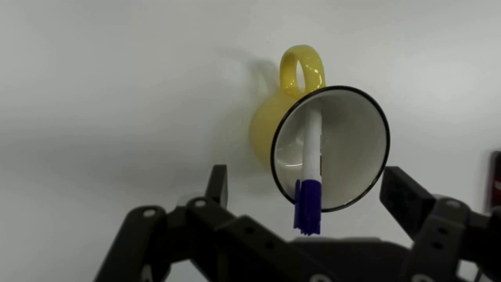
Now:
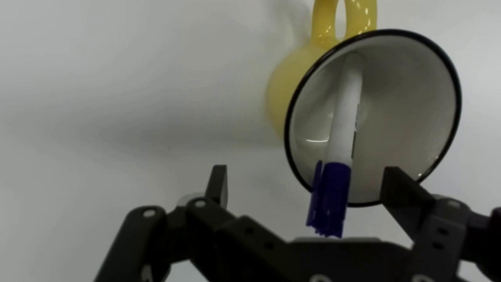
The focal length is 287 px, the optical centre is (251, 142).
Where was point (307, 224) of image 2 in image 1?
[294, 226]
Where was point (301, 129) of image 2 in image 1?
[281, 156]
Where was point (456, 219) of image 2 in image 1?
on the gripper
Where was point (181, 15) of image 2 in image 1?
[179, 77]
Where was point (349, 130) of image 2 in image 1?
[316, 155]
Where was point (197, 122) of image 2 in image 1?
[195, 159]
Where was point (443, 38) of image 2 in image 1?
[377, 80]
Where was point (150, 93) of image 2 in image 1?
[156, 139]
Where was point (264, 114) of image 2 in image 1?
[249, 148]
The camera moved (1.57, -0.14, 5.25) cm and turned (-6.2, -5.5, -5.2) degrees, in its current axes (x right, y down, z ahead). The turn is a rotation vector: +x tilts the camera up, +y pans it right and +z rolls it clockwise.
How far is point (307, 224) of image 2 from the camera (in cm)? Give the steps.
Same point in image 1: (294, 226)
Lens distortion: small
Corrected for the turn = (294, 226) rotated by (6.2, 5.5, 5.2) degrees = (315, 199)
Shift in y = 199 - 224 = -25 px
Pixels from centre = 199 - 142 = 57 px
Depth = (focal length * move down - pixels from centre * move ahead) / shift = (287 * (-0.14) - 57 * 5.25) / (-25) = (-40.18 - 299.25) / (-25) = -339.43 / (-25) = 13.6 cm
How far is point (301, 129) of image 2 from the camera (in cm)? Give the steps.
Same point in image 1: (281, 156)
Lens distortion: small
Corrected for the turn = (281, 156) rotated by (6.2, 5.5, 5.2) degrees = (309, 129)
Shift in x = 309 - 301 = 8 px, too small to triangulate
Depth ~ 23.8 cm
